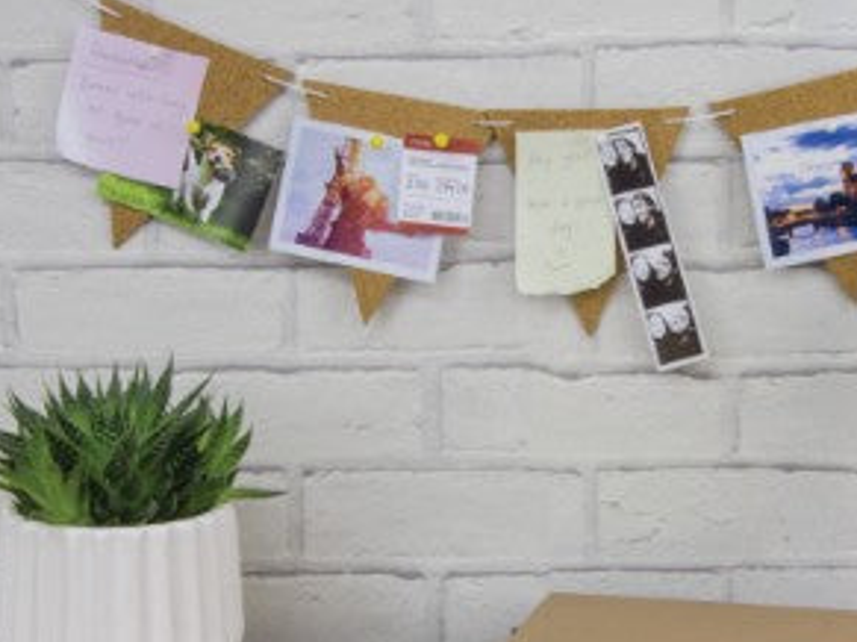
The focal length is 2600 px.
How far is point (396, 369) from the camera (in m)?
1.604
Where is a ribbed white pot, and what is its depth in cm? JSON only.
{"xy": [119, 614], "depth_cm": 142.8}
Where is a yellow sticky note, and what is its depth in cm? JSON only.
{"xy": [561, 213], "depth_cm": 158.3}
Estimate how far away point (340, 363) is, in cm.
160.4
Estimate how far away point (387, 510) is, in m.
1.617
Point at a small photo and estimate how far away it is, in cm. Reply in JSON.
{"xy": [834, 187], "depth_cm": 158.1}
